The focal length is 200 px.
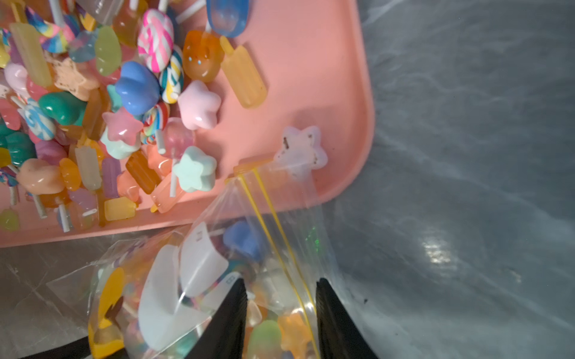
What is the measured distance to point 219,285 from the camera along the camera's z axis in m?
0.083

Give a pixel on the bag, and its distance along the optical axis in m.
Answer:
[217,272], 0.083 m

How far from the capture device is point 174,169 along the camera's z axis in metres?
0.110

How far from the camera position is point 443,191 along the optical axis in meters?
0.087

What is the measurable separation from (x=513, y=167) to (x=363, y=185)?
0.180 feet

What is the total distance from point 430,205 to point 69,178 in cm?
22.2

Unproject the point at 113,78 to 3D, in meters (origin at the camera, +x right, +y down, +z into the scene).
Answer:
(-0.099, -0.053, 0.119)

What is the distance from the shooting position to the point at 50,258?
20.1cm

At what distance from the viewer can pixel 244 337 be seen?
9.5cm

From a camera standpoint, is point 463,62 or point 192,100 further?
point 192,100

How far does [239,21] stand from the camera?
9.7 centimetres

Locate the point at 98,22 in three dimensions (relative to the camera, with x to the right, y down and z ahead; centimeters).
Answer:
(-9.1, -7.1, 10.0)

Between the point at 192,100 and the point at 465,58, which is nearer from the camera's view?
the point at 465,58

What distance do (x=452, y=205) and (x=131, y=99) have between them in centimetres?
15.5

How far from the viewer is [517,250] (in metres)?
0.082

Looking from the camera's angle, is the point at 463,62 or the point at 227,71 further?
the point at 227,71

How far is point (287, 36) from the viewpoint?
9.4 cm

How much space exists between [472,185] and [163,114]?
15.1 cm
